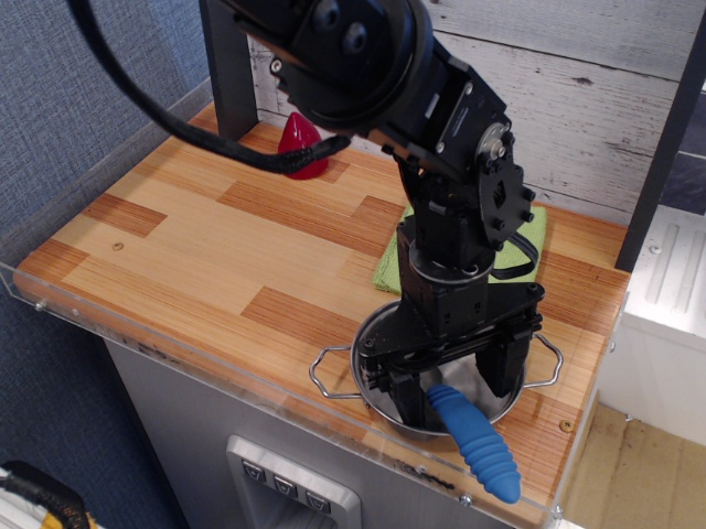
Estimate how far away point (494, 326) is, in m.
0.358
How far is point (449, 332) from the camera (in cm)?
33.0
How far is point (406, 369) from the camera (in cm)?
33.7
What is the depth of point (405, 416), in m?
0.356
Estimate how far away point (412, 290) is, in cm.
34.3
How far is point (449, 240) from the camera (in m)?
0.292
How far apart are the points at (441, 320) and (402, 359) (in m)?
0.033
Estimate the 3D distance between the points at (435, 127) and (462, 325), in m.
0.125
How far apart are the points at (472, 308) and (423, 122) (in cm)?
12.2
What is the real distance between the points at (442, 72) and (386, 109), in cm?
4.2
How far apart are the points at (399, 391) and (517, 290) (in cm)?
8.2
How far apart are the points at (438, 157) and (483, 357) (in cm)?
18.1
